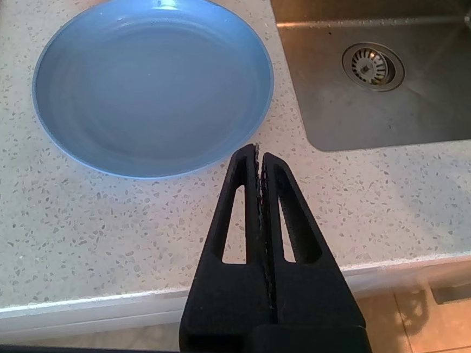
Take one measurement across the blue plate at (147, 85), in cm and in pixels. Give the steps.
True span ≈ 19.2 cm
Endpoints: (32, 85), (273, 85)
Span in pixels = 273 − 32 = 241 px
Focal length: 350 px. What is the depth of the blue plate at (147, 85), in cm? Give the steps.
Depth = focal length × true span ÷ span in pixels = 350 × 19.2 ÷ 241 = 27.9 cm
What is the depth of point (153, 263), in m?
0.243
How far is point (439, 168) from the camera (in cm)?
29.5
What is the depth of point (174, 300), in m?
0.256
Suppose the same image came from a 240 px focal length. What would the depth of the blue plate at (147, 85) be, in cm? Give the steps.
Depth = focal length × true span ÷ span in pixels = 240 × 19.2 ÷ 241 = 19.1 cm
